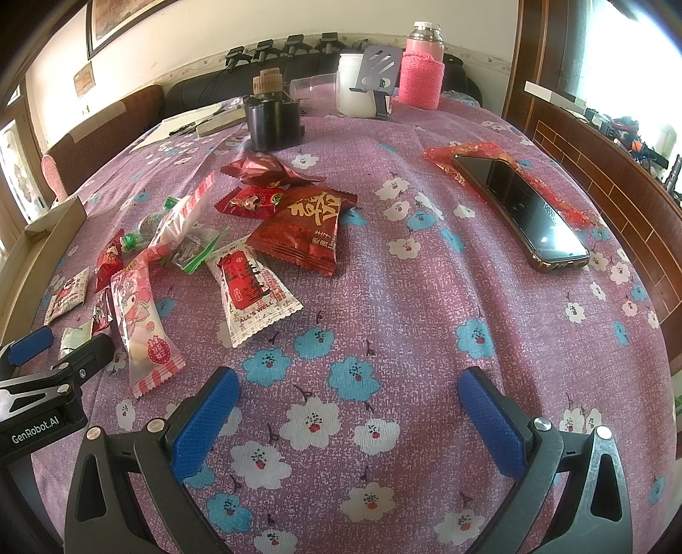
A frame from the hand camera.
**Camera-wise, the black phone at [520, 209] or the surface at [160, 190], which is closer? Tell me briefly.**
The black phone at [520, 209] is in front.

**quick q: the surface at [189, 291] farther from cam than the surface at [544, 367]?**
Yes.

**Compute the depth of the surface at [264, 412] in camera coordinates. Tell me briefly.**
It's 10.2 centimeters away.

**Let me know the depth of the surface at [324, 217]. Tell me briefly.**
Looks like 15.1 centimeters.

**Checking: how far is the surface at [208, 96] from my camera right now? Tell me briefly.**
The camera is 102.5 centimeters from the surface at [208, 96].

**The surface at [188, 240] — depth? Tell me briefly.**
The depth is 14.3 centimeters.

